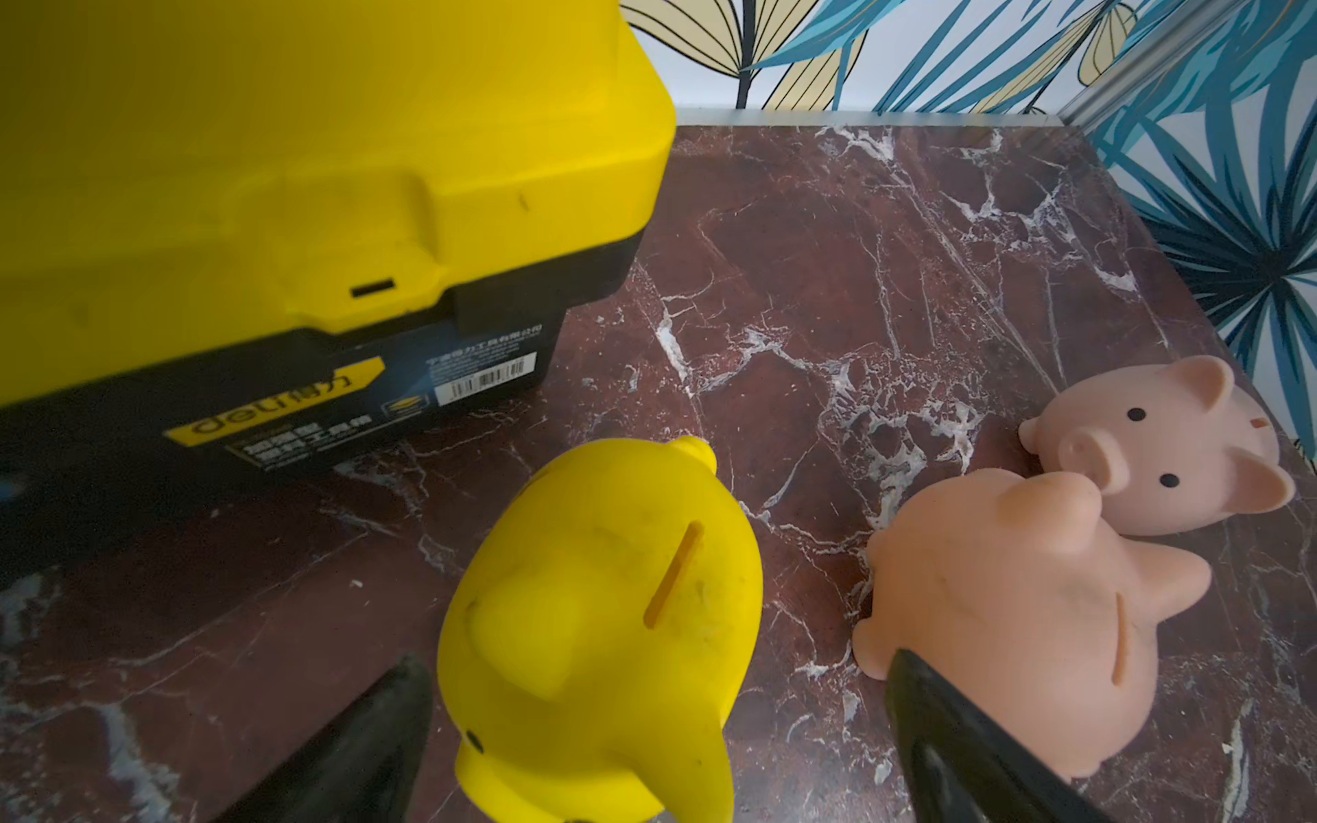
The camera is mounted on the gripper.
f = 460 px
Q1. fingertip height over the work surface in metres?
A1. 0.127 m.

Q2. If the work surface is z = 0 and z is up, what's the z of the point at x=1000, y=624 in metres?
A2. 0.078 m.

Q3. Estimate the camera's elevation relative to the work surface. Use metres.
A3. 0.229 m.

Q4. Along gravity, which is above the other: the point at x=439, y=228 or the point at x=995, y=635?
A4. The point at x=439, y=228.

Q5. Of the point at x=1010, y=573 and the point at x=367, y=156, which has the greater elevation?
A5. The point at x=367, y=156.

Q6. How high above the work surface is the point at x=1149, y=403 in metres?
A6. 0.082 m.

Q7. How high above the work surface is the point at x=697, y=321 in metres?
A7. 0.000 m.

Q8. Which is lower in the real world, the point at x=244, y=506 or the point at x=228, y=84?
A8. The point at x=244, y=506.

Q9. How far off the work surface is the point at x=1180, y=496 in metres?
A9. 0.076 m.

